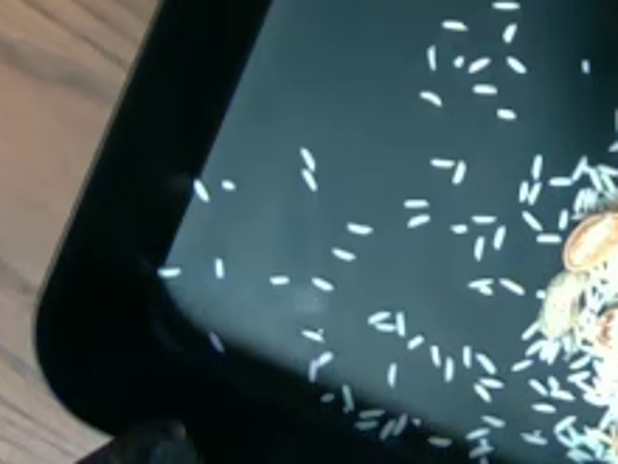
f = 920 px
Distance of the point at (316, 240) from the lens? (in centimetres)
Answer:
26.1 centimetres
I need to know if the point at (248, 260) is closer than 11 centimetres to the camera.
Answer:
no
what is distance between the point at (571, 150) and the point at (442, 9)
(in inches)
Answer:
2.1 inches
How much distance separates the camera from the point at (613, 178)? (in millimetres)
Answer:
235 millimetres
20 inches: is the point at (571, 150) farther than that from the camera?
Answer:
no
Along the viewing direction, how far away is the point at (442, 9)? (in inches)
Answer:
9.6 inches
